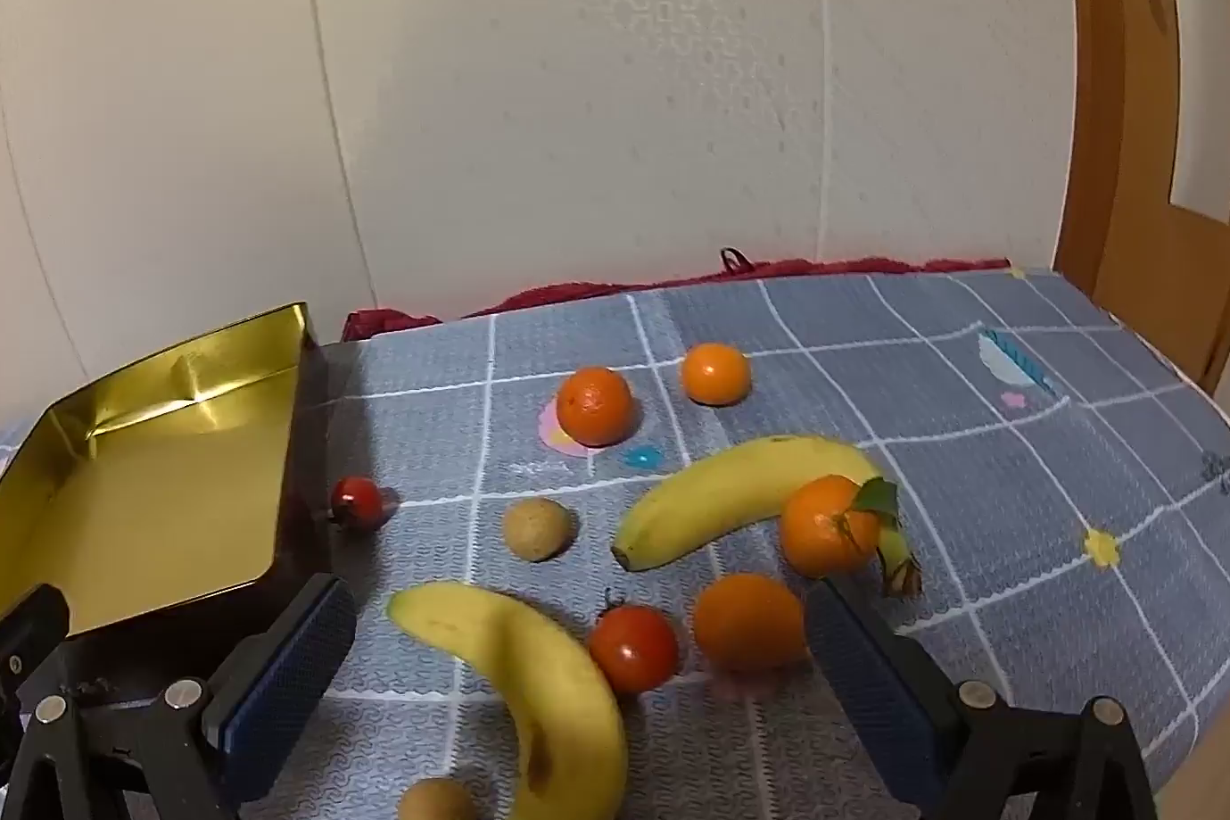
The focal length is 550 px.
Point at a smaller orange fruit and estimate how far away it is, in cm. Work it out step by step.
Position in the image: (712, 372)
Opposite edges: (681, 374), (750, 374)
Size in the image = 750 - 681 = 69 px
Physical size ≈ 4.0 cm
Distance from the camera = focal length · physical size / size in the image = 550 · 4.0 / 69 = 31.9 cm
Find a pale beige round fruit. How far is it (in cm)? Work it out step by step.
Position in the image: (538, 529)
Opposite edges: (502, 529), (574, 529)
Size in the image = 574 - 502 = 72 px
Physical size ≈ 3.1 cm
Distance from the camera = focal length · physical size / size in the image = 550 · 3.1 / 72 = 23.7 cm
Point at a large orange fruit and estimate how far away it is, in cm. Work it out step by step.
Position in the image: (592, 400)
Opposite edges: (595, 367), (595, 446)
Size in the image = 446 - 367 = 79 px
Physical size ≈ 4.0 cm
Distance from the camera = focal length · physical size / size in the image = 550 · 4.0 / 79 = 27.8 cm
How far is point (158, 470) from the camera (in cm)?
30.2
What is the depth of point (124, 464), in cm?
31.1
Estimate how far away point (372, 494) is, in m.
0.25
